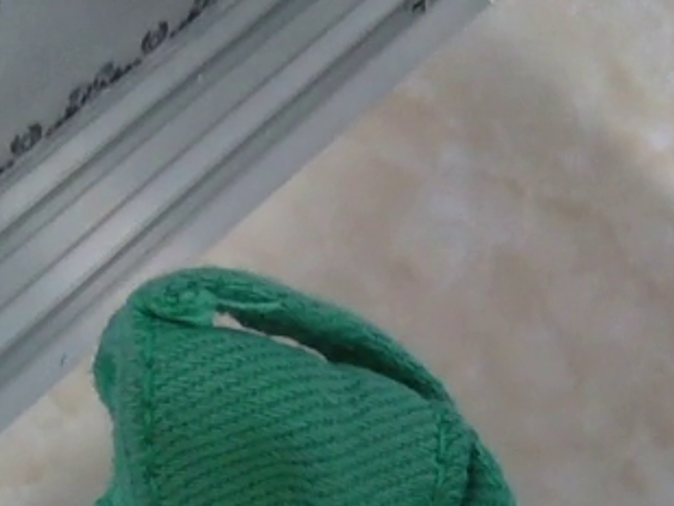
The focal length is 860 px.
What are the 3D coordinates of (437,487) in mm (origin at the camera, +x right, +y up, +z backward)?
(11, -25, -90)

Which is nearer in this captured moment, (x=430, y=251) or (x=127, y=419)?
(x=127, y=419)

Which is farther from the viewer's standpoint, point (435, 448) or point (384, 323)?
point (384, 323)

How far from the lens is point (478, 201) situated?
0.937 ft

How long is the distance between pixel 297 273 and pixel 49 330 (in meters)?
0.076

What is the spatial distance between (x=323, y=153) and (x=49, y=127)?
0.307 ft

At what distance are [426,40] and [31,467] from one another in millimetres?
192

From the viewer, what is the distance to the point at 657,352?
28.1cm

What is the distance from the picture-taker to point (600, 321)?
0.281 metres

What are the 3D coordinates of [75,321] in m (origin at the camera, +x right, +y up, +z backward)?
(-0.078, -0.021, -0.261)

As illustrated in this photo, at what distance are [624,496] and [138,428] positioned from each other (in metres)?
0.217

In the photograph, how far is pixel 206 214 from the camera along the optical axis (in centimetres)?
27.9

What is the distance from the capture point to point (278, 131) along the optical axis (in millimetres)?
295

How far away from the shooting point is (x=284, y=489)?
87 mm

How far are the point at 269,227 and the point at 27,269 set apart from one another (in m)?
0.075

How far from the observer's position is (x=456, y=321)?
272mm

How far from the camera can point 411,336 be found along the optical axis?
267 millimetres

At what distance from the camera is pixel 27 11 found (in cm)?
24.2

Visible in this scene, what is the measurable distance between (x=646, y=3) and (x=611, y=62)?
0.031 meters

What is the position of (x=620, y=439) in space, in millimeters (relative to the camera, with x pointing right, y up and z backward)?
(92, -60, -270)

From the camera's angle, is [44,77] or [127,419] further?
[44,77]
